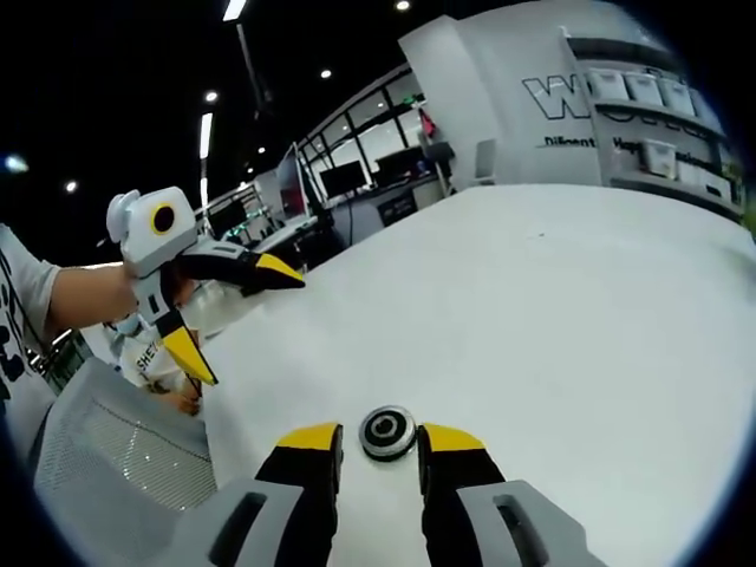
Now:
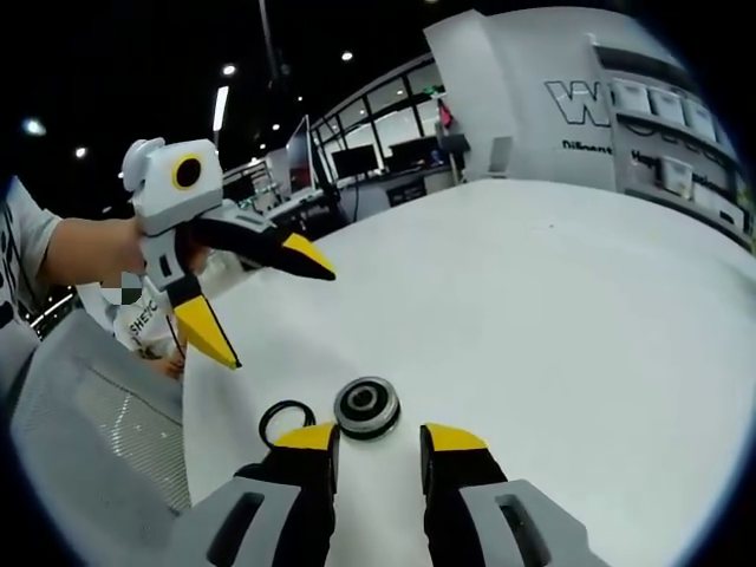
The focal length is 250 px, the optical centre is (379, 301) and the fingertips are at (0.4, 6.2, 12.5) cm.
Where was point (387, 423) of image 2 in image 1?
[406, 446]
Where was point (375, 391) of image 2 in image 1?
[394, 420]
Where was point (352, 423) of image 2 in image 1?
[376, 448]
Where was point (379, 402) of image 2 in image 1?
[399, 429]
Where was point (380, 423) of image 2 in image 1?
[401, 447]
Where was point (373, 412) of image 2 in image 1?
[394, 438]
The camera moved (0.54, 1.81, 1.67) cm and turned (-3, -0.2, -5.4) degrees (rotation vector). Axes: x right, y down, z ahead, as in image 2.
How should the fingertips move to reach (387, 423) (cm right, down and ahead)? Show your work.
In image 1: (406, 446)
Lens distortion: too large to triangulate
Depth by eye: about 13.8 cm
Right of the camera: about 0.4 cm
Down from the camera: about 7.3 cm
Offset = (right, down, depth) - fingertips = (0.4, 7.3, 13.8) - (0.4, 6.2, 12.5) = (0.0, 1.1, 1.3) cm
Would closing now pinch that exact spot? maybe
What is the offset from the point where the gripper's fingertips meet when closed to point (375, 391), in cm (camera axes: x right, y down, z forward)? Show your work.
In image 1: (394, 420)
Lens distortion: too large to triangulate
Depth by eye: about 15.0 cm
Right of the camera: about -0.3 cm
Down from the camera: about 5.7 cm
Offset = (right, down, depth) - fingertips = (-0.3, 5.7, 15.0) - (0.4, 6.2, 12.5) = (-0.7, -0.5, 2.5) cm
Would closing now pinch that exact spot? no
